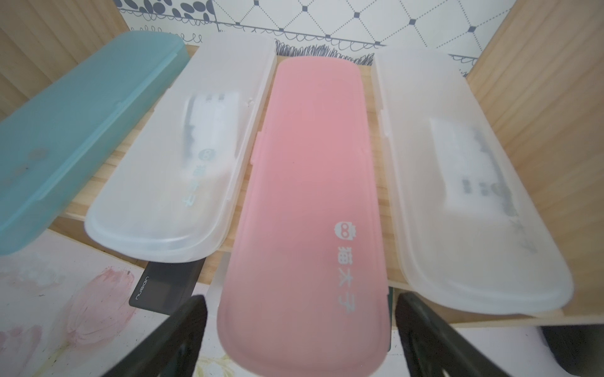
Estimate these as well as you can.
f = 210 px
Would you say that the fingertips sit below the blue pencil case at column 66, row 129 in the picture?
Yes
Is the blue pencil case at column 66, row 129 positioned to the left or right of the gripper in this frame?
Left
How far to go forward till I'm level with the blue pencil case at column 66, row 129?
Roughly 0.081 m
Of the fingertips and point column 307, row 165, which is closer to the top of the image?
Point column 307, row 165
